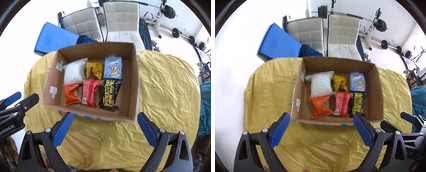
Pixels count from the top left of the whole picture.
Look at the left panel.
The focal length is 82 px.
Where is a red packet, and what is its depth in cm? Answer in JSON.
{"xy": [91, 92], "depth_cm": 28.1}
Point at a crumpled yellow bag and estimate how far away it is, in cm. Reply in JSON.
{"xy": [94, 69], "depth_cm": 30.1}
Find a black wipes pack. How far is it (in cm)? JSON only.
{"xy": [110, 94], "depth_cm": 27.8}
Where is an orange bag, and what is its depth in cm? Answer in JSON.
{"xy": [71, 94], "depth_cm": 29.7}
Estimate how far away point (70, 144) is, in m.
0.290
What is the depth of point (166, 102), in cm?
27.0
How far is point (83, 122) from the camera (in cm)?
31.0
